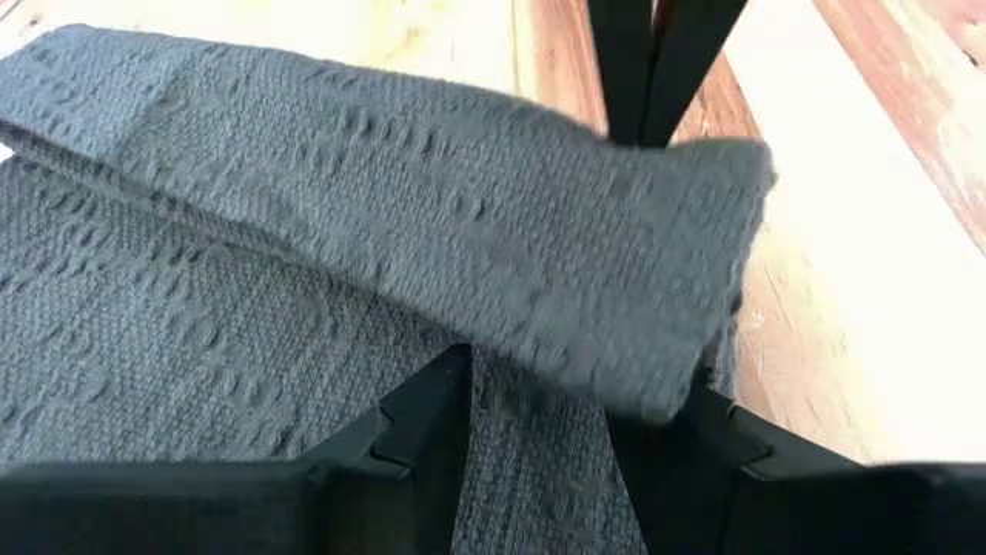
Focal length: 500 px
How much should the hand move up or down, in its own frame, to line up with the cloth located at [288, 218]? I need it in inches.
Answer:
In the gripper's own frame, the vertical correction needed to align with the cloth located at [288, 218] is 1.1 inches up.
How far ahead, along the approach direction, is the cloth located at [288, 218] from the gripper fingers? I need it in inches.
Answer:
Projected onto the approach axis, the distance from the fingertips to the cloth comes to 0.9 inches.
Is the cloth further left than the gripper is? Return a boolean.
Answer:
True
